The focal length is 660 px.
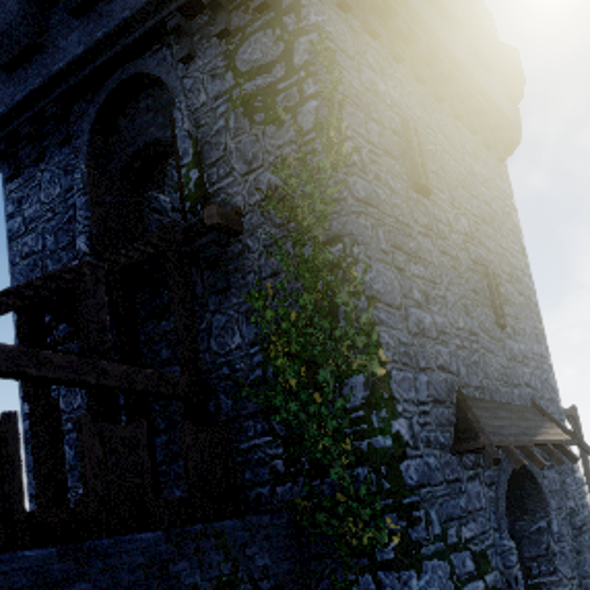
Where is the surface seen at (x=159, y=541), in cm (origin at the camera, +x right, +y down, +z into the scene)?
(-166, 315, 844)

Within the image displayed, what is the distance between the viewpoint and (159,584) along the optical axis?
323 inches

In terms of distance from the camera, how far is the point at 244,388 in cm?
1188

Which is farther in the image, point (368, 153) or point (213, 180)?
point (213, 180)

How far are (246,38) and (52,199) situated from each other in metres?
6.24

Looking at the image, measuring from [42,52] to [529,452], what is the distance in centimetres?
1402

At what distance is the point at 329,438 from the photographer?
10.5 m

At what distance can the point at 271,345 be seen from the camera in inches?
461

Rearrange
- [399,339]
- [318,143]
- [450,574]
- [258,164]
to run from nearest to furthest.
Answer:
[450,574] < [399,339] < [318,143] < [258,164]

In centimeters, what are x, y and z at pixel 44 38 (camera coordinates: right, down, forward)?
(-538, -560, 1711)

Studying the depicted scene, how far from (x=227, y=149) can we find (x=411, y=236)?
3.82 meters

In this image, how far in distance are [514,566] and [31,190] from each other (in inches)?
548

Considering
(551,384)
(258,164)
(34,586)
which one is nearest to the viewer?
(34,586)

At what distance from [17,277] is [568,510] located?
14573 millimetres

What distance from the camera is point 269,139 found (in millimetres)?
12760

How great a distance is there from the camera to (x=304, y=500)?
427 inches

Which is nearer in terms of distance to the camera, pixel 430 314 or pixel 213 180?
pixel 430 314

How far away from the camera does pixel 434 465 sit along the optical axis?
10.7m

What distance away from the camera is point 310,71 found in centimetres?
1243

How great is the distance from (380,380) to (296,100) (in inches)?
211

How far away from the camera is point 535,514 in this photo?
1431 cm

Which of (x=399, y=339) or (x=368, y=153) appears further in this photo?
(x=368, y=153)

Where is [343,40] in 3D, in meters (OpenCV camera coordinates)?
(1.04, -4.66, 13.12)
